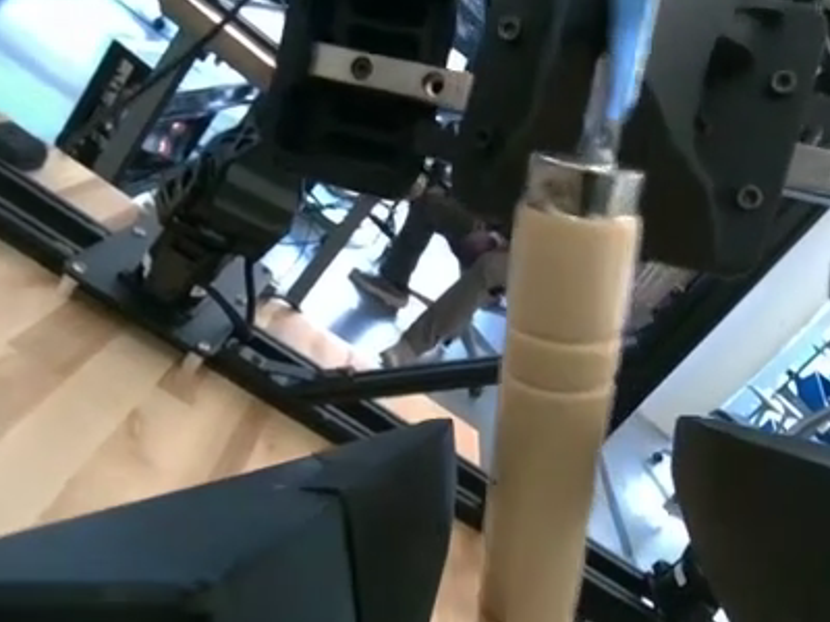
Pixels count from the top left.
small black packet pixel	Can't see any small black packet
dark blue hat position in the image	Not visible
gap fingertips the pale wooden handle	22 mm
